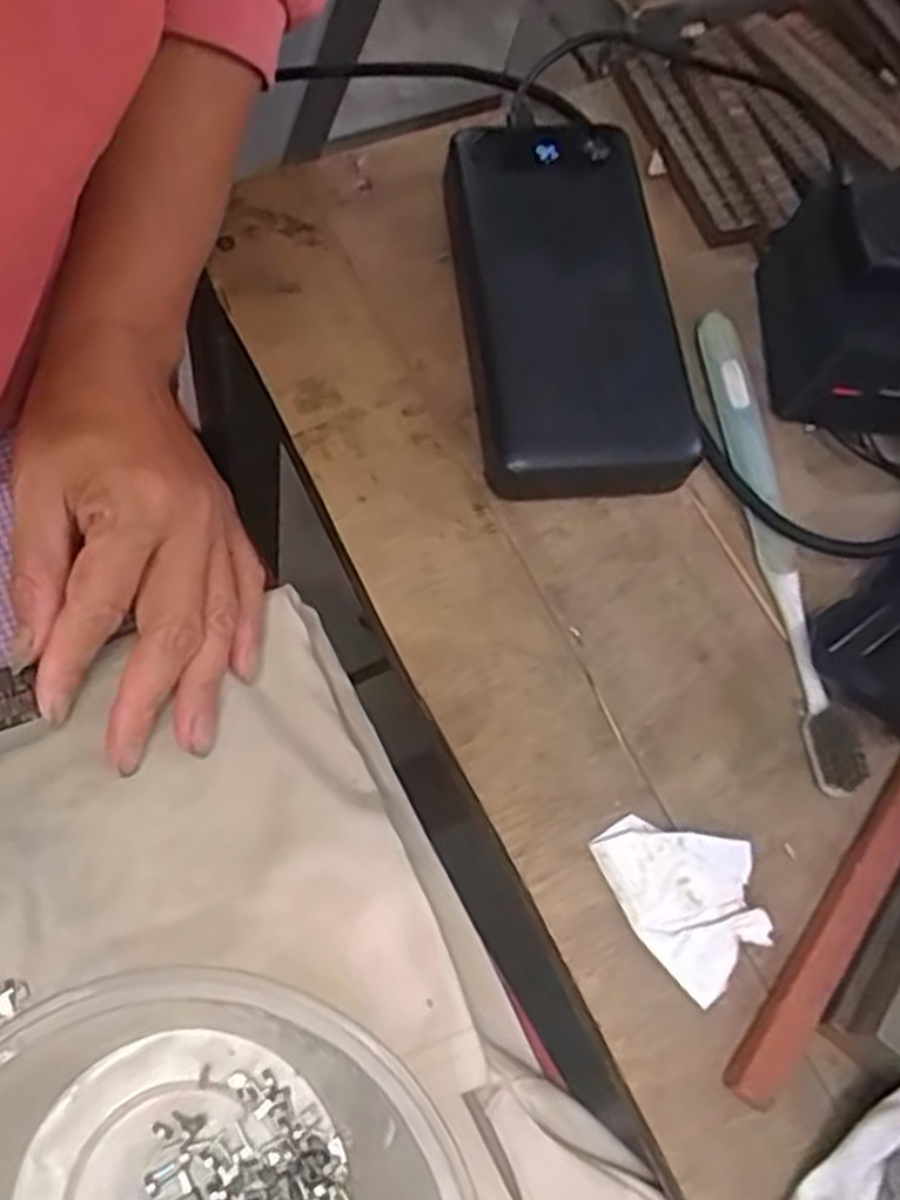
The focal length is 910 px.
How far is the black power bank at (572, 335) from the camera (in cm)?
34.0
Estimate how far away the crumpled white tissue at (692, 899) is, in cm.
27.6
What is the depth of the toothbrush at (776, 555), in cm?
31.9
